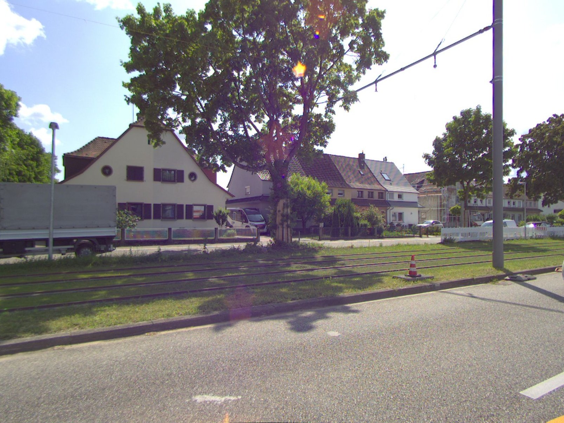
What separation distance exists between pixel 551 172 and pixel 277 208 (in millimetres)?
31360

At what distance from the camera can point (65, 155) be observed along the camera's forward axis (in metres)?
25.7

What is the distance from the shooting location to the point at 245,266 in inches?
432

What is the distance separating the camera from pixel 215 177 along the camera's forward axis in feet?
106

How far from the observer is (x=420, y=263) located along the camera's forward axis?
1169 centimetres

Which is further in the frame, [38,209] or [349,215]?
[349,215]

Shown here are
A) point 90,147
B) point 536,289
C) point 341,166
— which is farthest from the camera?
point 341,166

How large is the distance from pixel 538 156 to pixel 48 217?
137 feet

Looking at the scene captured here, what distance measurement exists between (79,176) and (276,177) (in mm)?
15911

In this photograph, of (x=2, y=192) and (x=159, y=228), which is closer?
(x=2, y=192)

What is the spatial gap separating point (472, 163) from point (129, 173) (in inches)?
999

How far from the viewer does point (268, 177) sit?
60.1 ft

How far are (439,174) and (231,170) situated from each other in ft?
82.1

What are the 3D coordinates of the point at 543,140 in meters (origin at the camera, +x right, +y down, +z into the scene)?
(25.47, -6.64, 34.61)

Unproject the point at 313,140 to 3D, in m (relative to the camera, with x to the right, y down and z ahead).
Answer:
(1.70, -3.75, 19.17)

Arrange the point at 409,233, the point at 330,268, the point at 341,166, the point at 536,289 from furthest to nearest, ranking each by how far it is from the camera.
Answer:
the point at 341,166
the point at 409,233
the point at 330,268
the point at 536,289

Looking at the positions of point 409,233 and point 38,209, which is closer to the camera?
point 38,209

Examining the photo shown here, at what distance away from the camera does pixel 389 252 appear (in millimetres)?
15404

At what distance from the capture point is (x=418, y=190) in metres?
56.9

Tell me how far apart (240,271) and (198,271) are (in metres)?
1.29

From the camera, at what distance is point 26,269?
9.98 metres

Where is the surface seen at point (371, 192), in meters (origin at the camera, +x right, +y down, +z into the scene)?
(11.91, -2.35, 46.64)

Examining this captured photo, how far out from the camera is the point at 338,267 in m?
11.1
